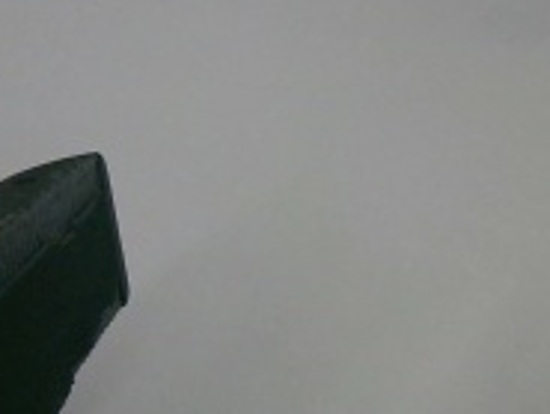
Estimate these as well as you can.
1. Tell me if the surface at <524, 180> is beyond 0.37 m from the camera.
no
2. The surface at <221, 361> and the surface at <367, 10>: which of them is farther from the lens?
the surface at <367, 10>
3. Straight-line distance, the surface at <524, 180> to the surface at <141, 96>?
approximately 0.140 m
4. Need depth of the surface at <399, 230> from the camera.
approximately 0.197 m
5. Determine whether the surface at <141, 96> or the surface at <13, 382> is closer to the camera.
the surface at <13, 382>
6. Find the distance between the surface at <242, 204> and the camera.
approximately 0.198 m
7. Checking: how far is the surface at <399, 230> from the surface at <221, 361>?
approximately 0.072 m
